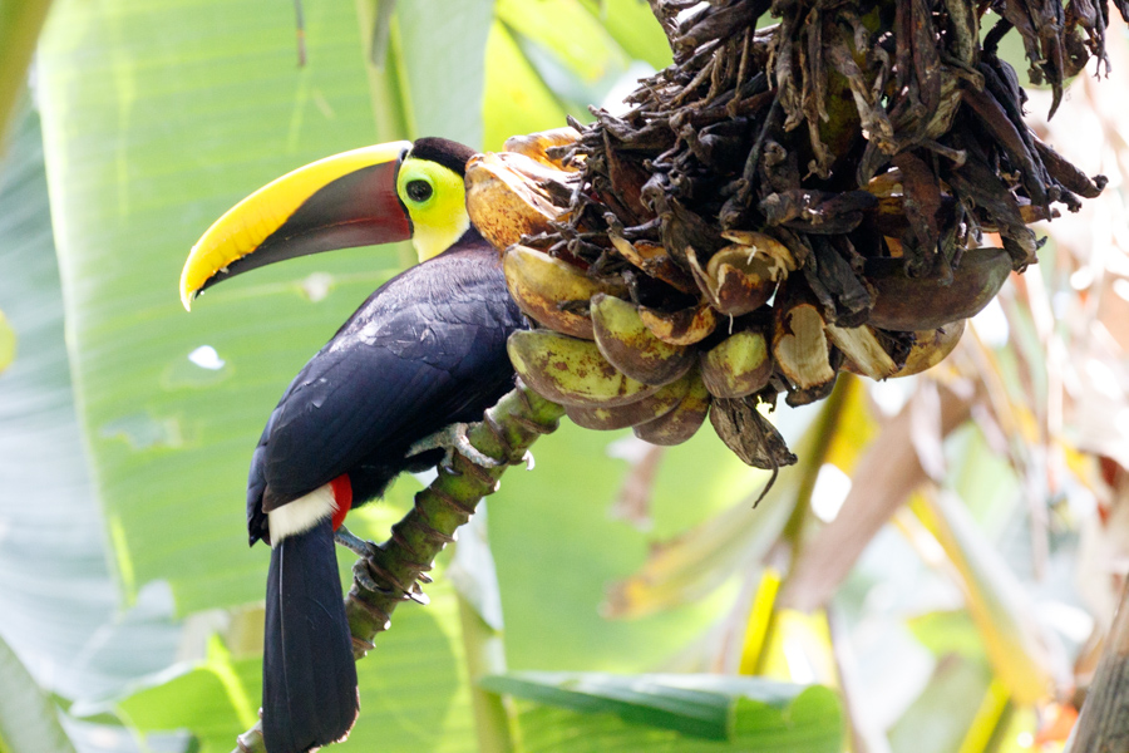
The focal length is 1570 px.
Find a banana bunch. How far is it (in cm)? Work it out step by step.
Location: (708, 320)
Edge pixels: (504, 271), (937, 362)
Span in pixels = sqrt((937 - 504)**2 + (362 - 271)**2) = 442 px
Actual span ~ 29.9 cm
Distance = focal length * actual span / span in pixels = 1570 * 29.9 / 442 = 106.2 cm
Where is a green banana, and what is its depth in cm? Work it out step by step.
Location: (571, 370)
Edge pixels: (507, 345), (651, 394)
Span in pixels = sqrt((651 - 507)**2 + (394 - 345)**2) = 152 px
Actual span ~ 10.6 cm
Distance = focal length * actual span / span in pixels = 1570 * 10.6 / 152 = 109.5 cm
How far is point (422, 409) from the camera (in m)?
1.445
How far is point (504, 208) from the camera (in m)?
1.122
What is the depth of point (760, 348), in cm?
103.3
